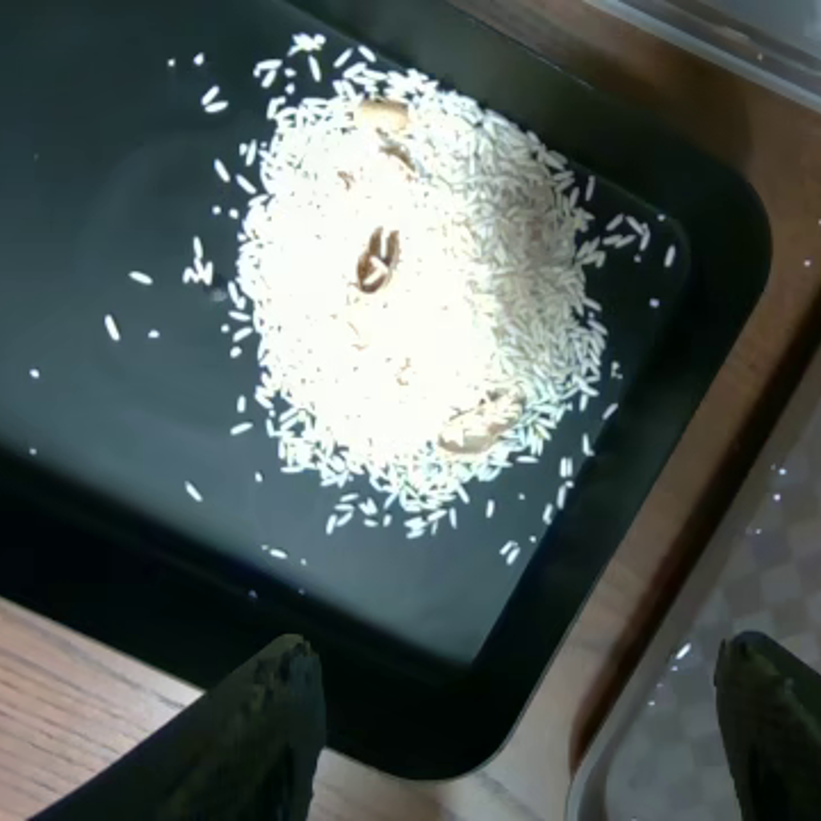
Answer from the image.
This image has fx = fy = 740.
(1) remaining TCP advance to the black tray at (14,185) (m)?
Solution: 0.150 m
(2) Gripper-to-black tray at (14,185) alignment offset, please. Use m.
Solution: left: 0.146 m / up: 0.037 m
